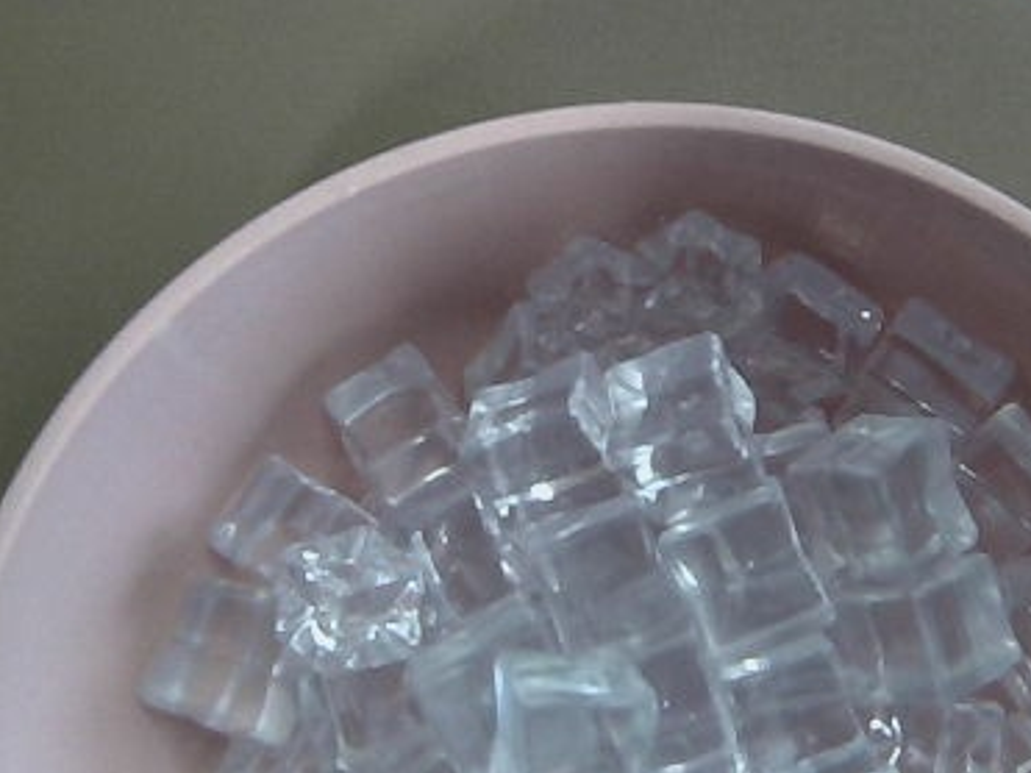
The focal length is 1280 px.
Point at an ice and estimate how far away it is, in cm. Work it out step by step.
Position in the image: (576, 718)
Edges: (493, 749), (648, 749)
Size in the image = 648 - 493 = 155 px
Physical size ≈ 2.7 cm
Depth = focal length × physical size / size in the image = 1280 × 2.7 / 155 = 22.3 cm
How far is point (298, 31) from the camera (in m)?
0.273
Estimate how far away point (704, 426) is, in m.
0.225
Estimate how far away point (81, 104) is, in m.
0.271
